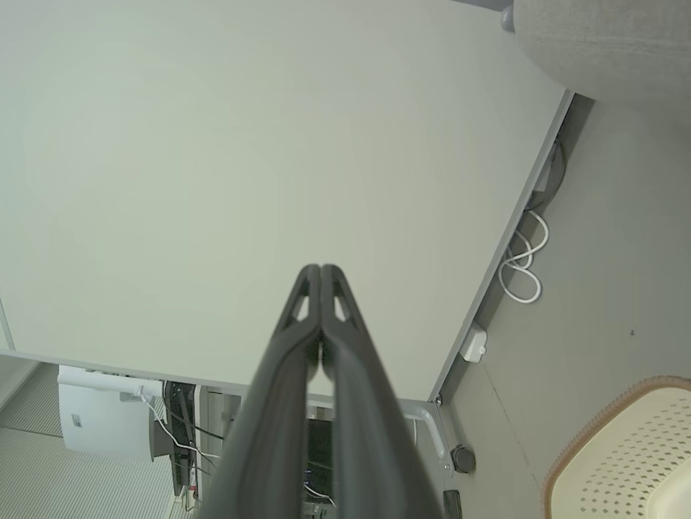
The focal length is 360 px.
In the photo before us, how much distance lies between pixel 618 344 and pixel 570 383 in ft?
0.407

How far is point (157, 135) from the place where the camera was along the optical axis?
649 mm

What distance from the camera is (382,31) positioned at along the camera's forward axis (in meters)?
0.597

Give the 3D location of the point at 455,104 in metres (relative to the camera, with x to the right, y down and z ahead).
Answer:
(0.202, -0.287, 0.663)

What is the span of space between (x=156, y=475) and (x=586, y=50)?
3.065 metres

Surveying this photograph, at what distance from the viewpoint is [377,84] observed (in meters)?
0.636

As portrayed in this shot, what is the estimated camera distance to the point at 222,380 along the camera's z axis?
3.189 ft

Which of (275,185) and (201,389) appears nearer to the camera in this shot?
(275,185)

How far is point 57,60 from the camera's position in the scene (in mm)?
572

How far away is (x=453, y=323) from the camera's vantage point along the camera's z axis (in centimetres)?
91.7

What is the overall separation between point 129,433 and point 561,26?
1800 mm

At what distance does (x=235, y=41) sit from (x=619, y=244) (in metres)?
0.734

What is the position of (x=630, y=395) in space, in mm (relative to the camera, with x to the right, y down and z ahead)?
(300, 143, 377)

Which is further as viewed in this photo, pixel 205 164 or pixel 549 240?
pixel 549 240

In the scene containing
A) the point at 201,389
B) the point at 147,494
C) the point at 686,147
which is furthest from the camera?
the point at 147,494

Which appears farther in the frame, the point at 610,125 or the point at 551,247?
the point at 551,247

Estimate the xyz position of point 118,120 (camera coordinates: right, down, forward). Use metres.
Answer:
(-0.429, -0.262, 0.631)

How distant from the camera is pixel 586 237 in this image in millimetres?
675

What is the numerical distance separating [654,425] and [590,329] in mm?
256

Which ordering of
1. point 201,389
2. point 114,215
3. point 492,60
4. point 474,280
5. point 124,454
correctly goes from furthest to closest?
point 124,454
point 201,389
point 474,280
point 114,215
point 492,60

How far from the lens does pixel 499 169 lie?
0.728 meters

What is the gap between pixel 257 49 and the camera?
0.594 m

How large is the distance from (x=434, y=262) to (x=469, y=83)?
371mm
